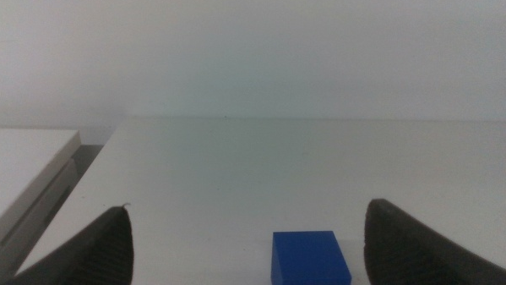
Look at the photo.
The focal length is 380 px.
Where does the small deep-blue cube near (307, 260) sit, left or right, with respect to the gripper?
right
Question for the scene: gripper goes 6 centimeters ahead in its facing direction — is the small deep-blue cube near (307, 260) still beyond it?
yes
